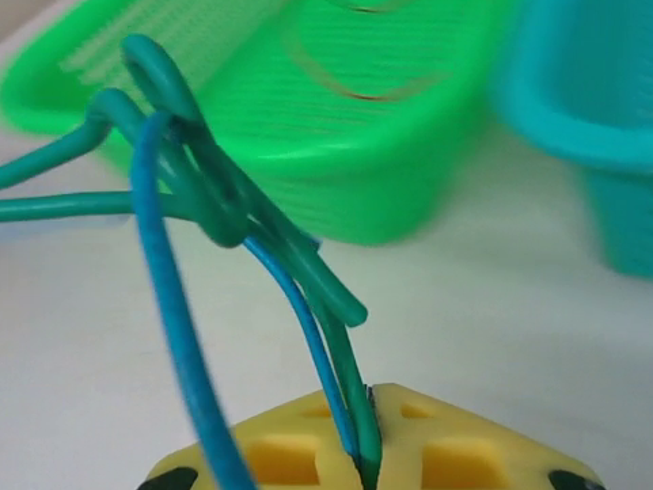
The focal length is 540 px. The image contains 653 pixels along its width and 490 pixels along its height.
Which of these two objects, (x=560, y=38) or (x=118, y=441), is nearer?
(x=560, y=38)

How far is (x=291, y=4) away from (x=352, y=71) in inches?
4.67

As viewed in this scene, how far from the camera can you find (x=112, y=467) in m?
0.238

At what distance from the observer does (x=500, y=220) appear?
25.6cm

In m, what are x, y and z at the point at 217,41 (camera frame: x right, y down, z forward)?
(-0.079, -0.149, 0.390)

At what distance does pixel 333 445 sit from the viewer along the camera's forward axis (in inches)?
2.81

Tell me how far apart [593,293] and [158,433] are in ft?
0.647

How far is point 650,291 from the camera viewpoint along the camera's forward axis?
21.1 centimetres

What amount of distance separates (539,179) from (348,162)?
0.133 metres

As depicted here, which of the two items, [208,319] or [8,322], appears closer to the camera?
[208,319]

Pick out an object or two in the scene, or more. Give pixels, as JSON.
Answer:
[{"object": "green cable", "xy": [211, 201]}, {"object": "blue cable", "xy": [183, 330]}]

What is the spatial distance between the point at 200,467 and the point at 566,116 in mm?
127

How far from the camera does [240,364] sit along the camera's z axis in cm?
25.1

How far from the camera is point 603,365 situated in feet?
0.653

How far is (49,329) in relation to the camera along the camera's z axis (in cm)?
30.3

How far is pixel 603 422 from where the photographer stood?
0.187 metres

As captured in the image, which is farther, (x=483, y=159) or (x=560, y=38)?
(x=483, y=159)

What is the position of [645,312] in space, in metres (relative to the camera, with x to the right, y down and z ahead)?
(0.128, 0.027, 0.206)
